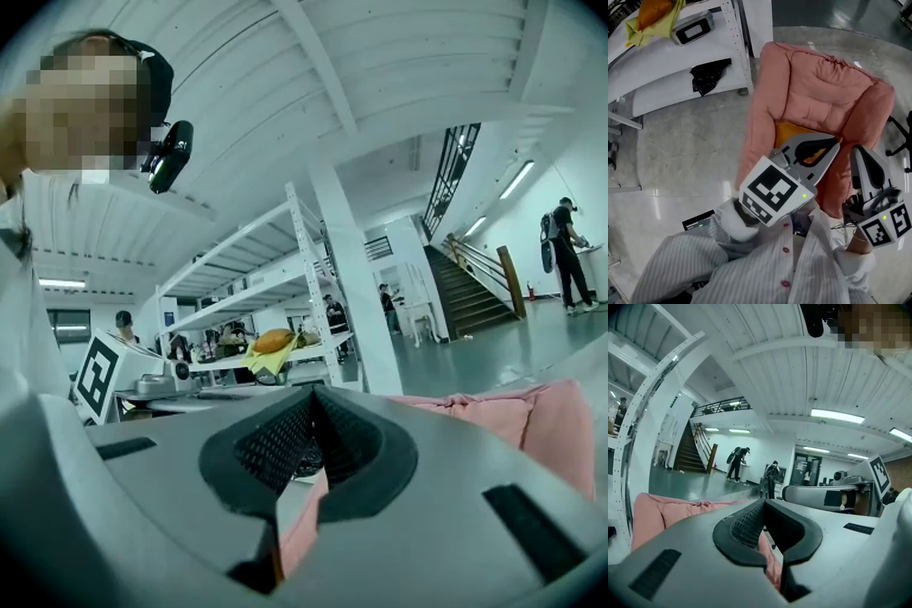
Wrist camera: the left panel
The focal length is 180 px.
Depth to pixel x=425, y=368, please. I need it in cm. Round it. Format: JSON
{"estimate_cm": 181}

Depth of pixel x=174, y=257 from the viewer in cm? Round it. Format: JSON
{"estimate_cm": 272}

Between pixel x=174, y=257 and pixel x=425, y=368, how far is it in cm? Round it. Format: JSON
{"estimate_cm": 414}

